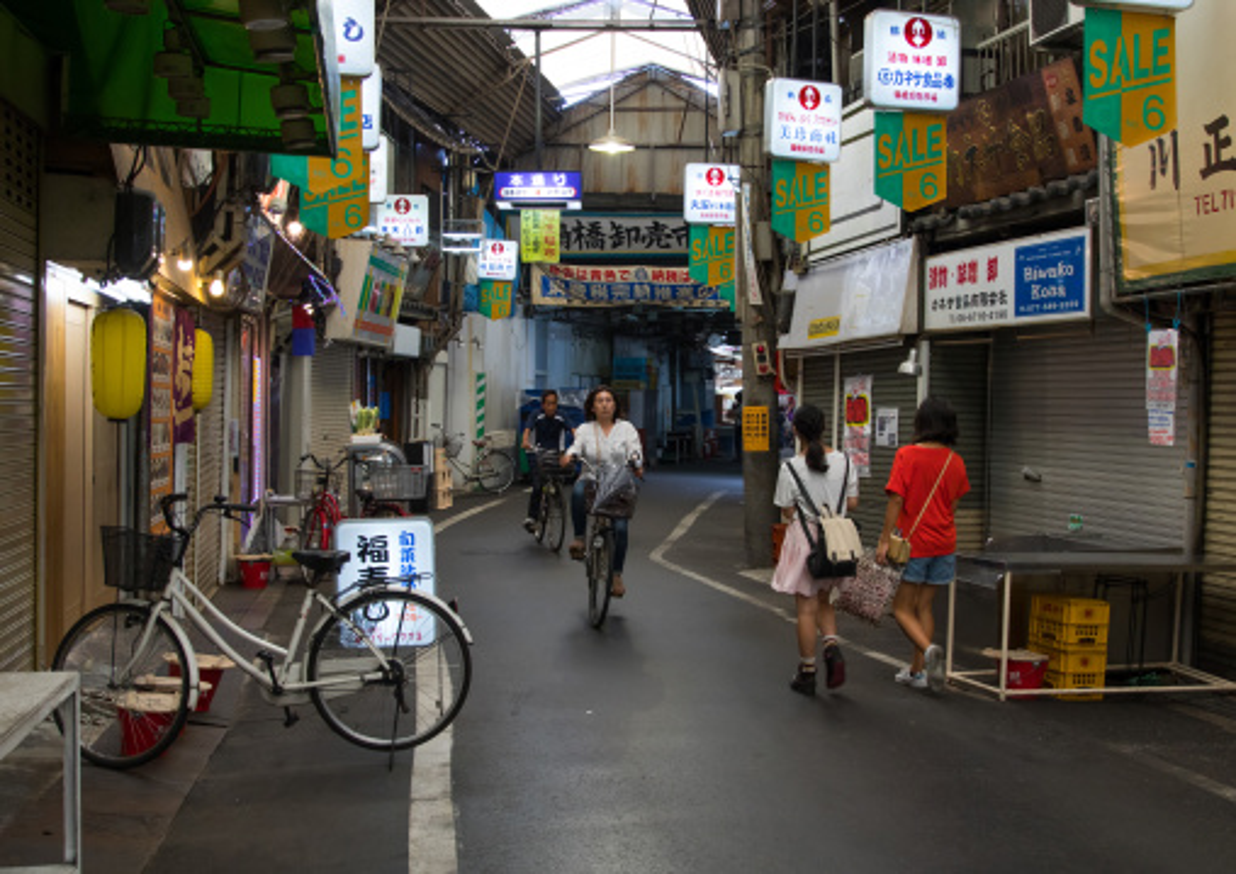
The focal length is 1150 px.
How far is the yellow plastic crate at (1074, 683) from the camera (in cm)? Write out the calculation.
Endpoints: (1044, 681), (1104, 684)
Physical size ~ 39.6 cm
Size in pixels = sqrt((1104 - 1044)**2 + (684 - 681)**2) = 60 px
Distance from the camera = focal length * physical size / size in pixels = 1150 * 39.6 / 60 = 759.0 cm
